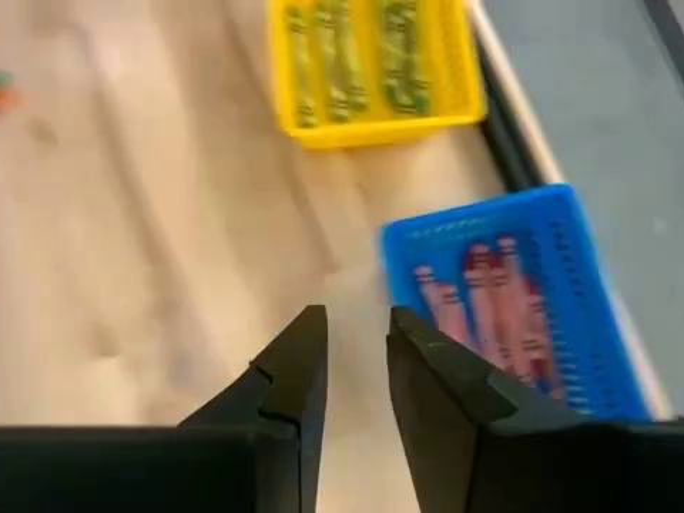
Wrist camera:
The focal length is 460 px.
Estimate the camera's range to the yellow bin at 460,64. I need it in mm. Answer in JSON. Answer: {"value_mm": 276}
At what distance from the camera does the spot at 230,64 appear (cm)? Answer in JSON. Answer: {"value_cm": 31.4}
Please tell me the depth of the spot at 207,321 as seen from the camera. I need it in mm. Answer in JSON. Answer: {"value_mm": 285}
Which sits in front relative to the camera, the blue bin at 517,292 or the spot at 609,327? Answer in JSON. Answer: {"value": "spot at 609,327"}
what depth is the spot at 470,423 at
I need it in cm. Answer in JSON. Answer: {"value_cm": 6.5}
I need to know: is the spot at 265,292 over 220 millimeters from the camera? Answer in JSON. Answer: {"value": true}
